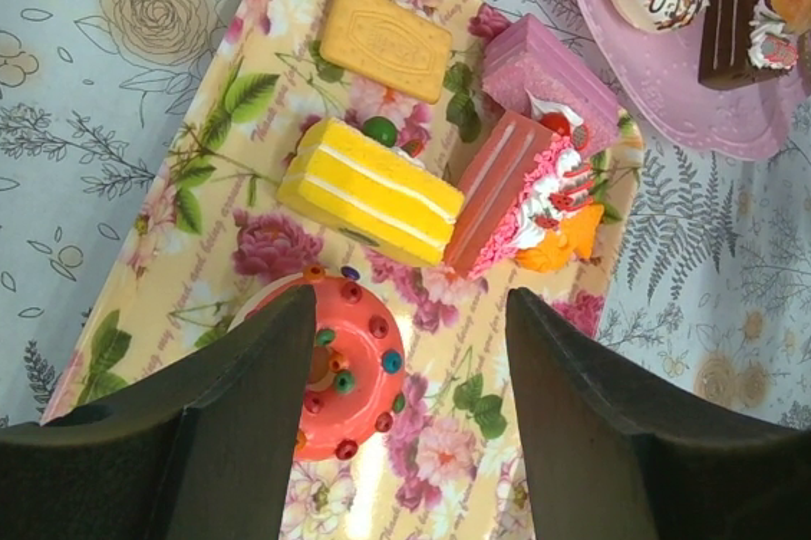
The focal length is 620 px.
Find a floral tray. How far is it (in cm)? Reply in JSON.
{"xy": [428, 491], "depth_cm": 27.0}
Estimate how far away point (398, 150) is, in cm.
23.9
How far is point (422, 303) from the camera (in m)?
0.269
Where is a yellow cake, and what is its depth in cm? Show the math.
Pixel: (356, 185)
Opposite edges: (297, 156), (452, 230)
Apparent span = √((452 - 297)² + (230 - 156)²) = 172 px
Real span ≈ 6.7 cm
Distance from the camera = focal length · real span / apparent span = 620 · 6.7 / 172 = 24.2 cm
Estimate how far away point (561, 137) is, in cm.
24.8
